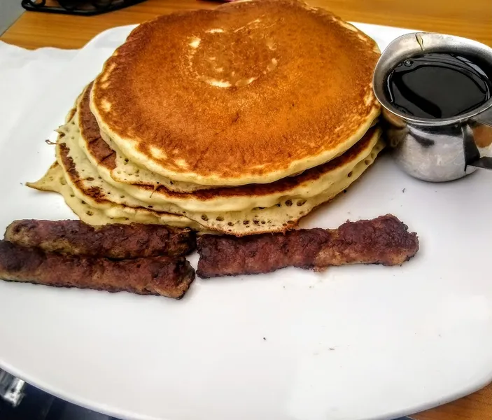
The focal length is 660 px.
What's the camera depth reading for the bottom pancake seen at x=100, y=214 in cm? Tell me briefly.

Somewhere near 29.7 cm.

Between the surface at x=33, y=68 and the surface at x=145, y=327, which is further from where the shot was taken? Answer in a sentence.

The surface at x=33, y=68 is further away.

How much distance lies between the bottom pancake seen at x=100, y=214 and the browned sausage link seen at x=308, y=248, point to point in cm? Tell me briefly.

Best guess: 9.6 cm.

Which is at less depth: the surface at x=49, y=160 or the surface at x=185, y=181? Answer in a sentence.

It looks like the surface at x=185, y=181 is nearer.

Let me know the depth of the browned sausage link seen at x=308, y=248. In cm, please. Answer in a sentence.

It's 27.2 cm away.

